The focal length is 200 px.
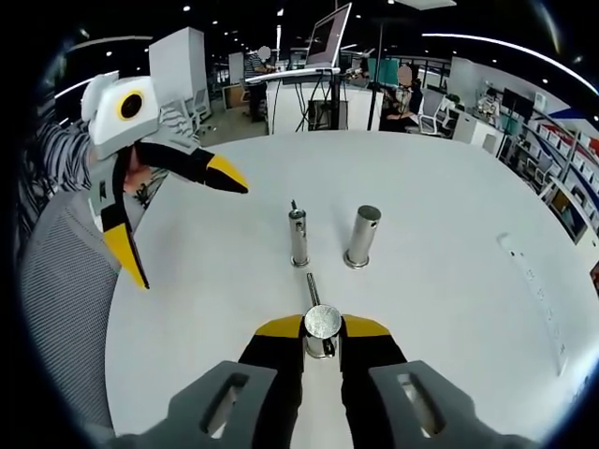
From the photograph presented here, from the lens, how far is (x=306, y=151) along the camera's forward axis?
0.390 meters

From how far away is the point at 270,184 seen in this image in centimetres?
29.9

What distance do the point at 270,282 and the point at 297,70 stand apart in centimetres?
52.1

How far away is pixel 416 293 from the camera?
6.71 inches

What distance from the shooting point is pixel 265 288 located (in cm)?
17.7

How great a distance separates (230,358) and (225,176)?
0.527ft

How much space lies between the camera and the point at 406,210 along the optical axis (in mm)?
259

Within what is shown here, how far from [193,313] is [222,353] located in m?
0.050

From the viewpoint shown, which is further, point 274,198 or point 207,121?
point 207,121

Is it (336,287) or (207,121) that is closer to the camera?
(336,287)

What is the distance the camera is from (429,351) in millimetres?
128

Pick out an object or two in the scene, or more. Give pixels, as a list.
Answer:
- cotter pin (312, 288)

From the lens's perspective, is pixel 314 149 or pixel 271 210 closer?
pixel 271 210

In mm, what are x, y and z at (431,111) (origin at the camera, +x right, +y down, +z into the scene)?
(1478, -1442, 1790)

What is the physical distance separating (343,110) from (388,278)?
1961mm

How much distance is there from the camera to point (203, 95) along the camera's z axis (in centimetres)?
272.0

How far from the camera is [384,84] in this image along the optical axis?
1264 mm

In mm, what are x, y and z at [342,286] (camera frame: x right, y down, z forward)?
(29, 54, 180)
